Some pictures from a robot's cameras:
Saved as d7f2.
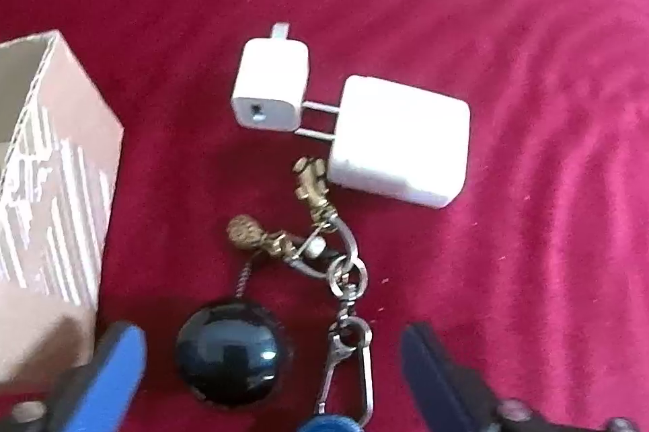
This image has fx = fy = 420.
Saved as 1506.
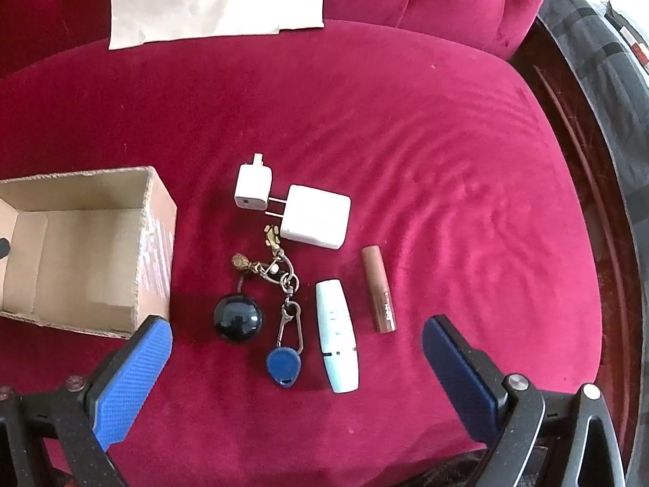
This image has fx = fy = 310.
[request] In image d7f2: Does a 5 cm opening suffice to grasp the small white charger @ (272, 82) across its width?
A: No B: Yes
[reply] B: Yes
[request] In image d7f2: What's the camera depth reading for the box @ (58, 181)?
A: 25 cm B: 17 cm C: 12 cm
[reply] C: 12 cm
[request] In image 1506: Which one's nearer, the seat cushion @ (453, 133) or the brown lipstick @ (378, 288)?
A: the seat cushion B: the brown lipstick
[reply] B: the brown lipstick
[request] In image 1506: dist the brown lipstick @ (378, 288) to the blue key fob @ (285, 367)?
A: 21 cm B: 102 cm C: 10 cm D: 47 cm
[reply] C: 10 cm
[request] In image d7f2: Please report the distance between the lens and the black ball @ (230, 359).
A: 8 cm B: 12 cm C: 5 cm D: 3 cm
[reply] B: 12 cm
